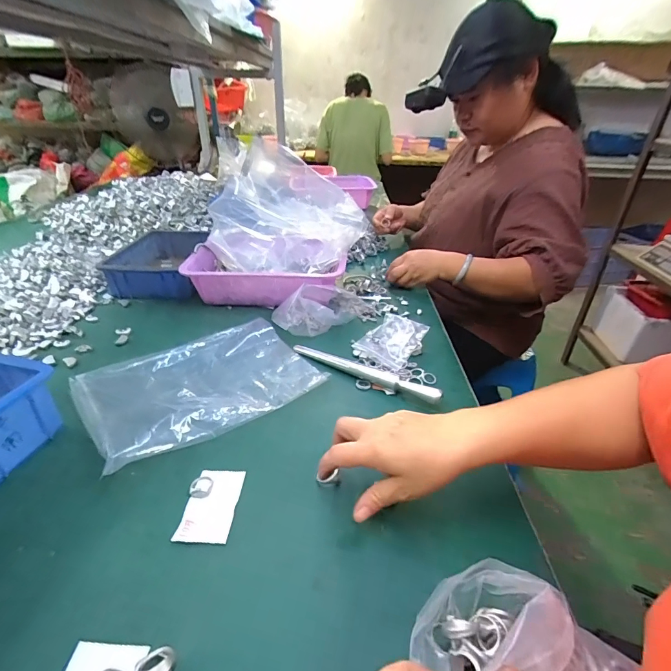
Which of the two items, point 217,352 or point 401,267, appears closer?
point 217,352

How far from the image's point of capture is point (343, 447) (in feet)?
1.119

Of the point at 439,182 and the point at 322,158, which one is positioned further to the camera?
the point at 322,158

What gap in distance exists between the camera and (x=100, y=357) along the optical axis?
1.928 ft

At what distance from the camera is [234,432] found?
45.0cm

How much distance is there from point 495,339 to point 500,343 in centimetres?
1.5

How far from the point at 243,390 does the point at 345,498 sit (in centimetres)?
21.7

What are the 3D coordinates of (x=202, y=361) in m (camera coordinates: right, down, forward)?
(-0.204, 0.039, 0.572)

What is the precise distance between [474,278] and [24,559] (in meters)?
0.744

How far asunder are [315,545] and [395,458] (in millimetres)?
111

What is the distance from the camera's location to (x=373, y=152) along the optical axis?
232.9 cm

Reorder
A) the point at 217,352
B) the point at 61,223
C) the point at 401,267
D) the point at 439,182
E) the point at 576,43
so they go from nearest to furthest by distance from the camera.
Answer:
the point at 217,352, the point at 401,267, the point at 439,182, the point at 61,223, the point at 576,43

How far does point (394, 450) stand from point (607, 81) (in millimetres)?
2256

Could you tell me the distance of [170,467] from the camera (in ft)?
1.354

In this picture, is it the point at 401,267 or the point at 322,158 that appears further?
the point at 322,158

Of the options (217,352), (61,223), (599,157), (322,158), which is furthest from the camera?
(322,158)

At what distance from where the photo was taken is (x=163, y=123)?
1.728 metres

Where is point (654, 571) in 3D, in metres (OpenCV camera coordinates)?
(0.834, 0.618, 0.981)

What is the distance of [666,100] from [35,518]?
176.2 centimetres

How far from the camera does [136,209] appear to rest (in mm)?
1108

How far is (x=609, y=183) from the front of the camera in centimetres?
191.0

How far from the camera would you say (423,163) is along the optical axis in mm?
2273

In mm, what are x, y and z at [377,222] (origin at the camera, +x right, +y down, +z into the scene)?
(109, -298, 984)
